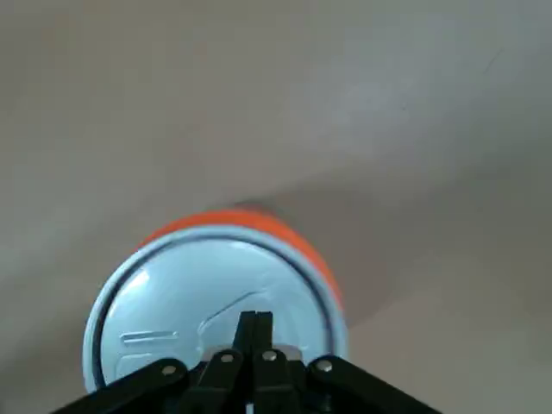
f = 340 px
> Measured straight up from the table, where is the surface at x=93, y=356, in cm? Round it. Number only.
21
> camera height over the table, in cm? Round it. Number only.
41
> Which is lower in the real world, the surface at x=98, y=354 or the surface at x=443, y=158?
surface at x=443, y=158
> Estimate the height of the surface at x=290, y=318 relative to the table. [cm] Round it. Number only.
20
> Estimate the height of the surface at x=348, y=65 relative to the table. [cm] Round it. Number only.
0
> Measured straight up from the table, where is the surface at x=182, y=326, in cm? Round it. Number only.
21
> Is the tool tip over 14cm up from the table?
Yes
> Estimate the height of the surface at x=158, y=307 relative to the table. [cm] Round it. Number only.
21
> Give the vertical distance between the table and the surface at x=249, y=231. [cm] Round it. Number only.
20
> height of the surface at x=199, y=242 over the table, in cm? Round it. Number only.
20
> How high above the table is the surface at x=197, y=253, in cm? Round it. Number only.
21
